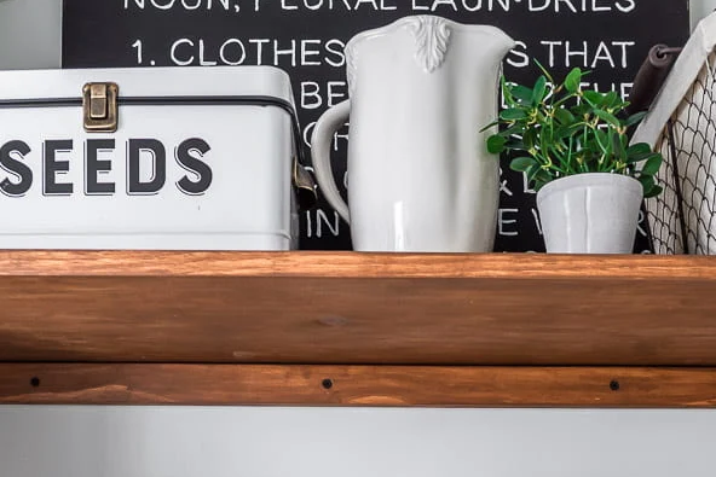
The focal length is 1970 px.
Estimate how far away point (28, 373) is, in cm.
195.8
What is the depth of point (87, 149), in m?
1.737
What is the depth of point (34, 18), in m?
2.035
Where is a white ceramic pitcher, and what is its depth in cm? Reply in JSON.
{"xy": [417, 137], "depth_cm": 173.2}
